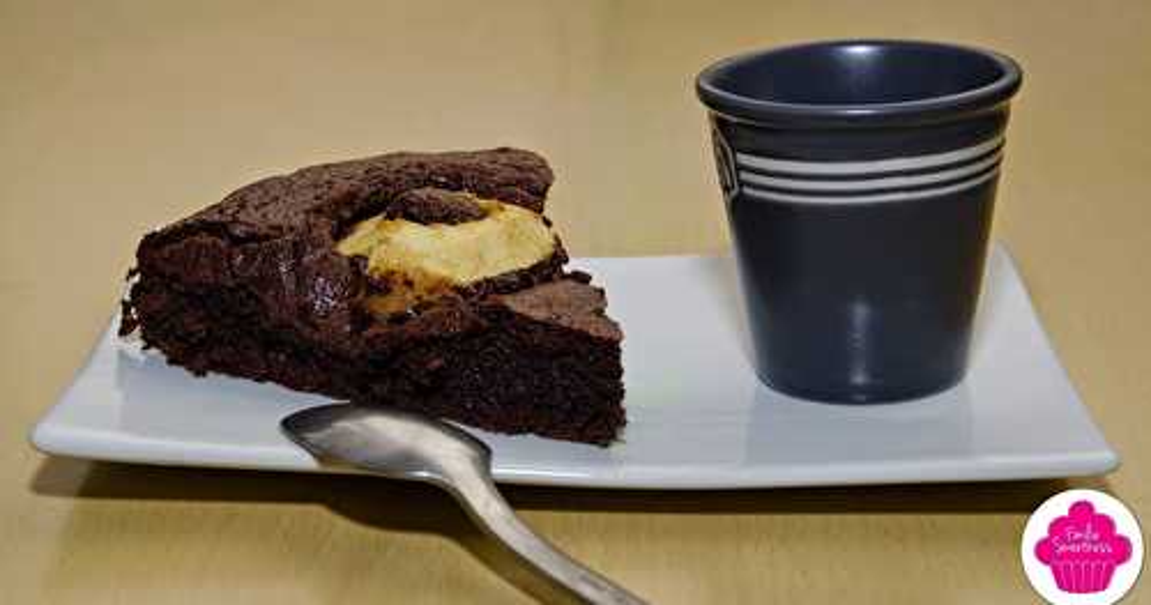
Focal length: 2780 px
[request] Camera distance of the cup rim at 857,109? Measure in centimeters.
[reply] 54.5 centimeters from the camera.
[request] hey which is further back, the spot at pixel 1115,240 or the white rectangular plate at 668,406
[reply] Looks like the spot at pixel 1115,240.
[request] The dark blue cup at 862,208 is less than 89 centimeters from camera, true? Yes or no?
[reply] Yes.
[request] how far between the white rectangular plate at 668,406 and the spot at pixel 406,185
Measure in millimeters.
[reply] Estimated: 82 millimeters.
